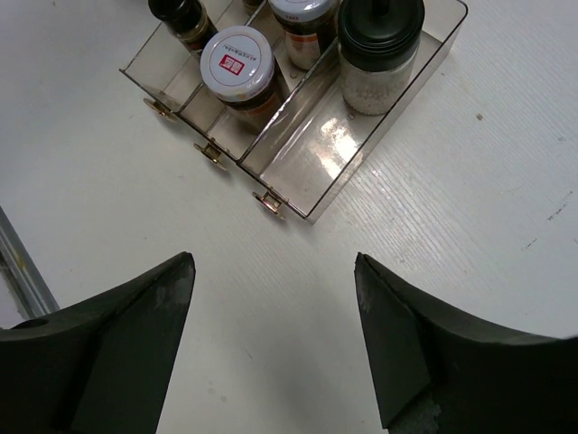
How broad is the pale round lid at (x=237, y=59)? Tell me briefly.
=> The pale round lid at (x=237, y=59): about 2.4 in.
Which is farther away in this picture, the pale round lid at (x=237, y=59) or the tray? Tell me briefly.
=> The tray lies farther out.
What's the camera depth reading for the dark cap at (x=380, y=40)? Tell me briefly.
=> About 9.8 in from the camera.
